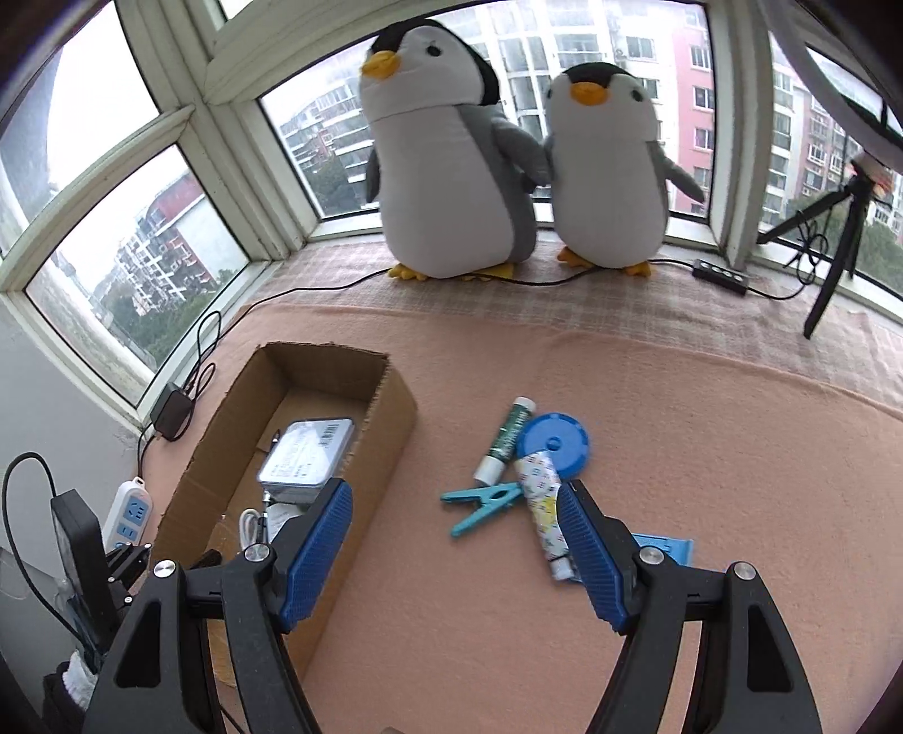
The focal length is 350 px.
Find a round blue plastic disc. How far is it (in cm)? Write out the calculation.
Location: (557, 439)
Edge pixels: (522, 428), (589, 457)
Size in pixels = √((589 - 522)² + (457 - 428)²) = 73 px
True size ≈ 5.1 cm
Distance from the camera = focal length · true size / size in pixels = 350 · 5.1 / 73 = 24.5 cm
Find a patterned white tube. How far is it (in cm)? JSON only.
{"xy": [544, 511], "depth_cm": 19.7}
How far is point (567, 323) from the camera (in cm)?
30.6
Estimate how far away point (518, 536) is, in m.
0.211
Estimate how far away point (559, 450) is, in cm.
22.4
